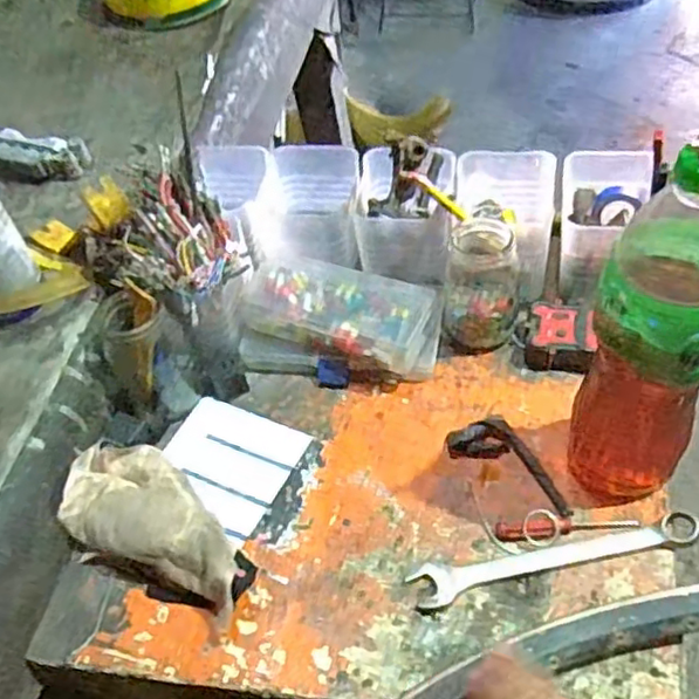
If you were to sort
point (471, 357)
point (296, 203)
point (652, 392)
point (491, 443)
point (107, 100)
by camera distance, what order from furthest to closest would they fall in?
1. point (107, 100)
2. point (296, 203)
3. point (471, 357)
4. point (491, 443)
5. point (652, 392)

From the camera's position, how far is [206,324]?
617 mm

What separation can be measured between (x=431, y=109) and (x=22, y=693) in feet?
4.208

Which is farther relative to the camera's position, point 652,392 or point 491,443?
point 491,443

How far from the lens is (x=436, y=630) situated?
1.605ft

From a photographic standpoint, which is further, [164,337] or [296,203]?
[296,203]

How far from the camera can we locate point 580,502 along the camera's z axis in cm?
54.3

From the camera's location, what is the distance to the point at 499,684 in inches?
15.73

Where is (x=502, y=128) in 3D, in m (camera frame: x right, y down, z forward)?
(0.345, -0.495, 1.663)

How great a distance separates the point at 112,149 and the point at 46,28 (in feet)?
1.096

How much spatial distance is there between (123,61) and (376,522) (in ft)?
2.212

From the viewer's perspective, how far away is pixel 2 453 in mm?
542

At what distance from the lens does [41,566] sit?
53.4 centimetres

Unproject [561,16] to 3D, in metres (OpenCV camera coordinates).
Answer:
(0.566, -0.885, 1.981)

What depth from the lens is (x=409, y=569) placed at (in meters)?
0.522

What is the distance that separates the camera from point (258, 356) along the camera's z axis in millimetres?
657

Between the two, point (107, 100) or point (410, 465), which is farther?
point (107, 100)

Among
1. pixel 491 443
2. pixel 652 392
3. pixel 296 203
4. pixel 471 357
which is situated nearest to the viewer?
pixel 652 392

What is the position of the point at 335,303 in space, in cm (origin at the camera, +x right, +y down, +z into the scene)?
(-1.2, -3.9, 63.8)

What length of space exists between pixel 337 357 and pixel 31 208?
34.6cm

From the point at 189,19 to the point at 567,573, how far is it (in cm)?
82.5

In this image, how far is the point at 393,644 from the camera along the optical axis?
0.488 meters

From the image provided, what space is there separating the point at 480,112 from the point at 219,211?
4.048 ft
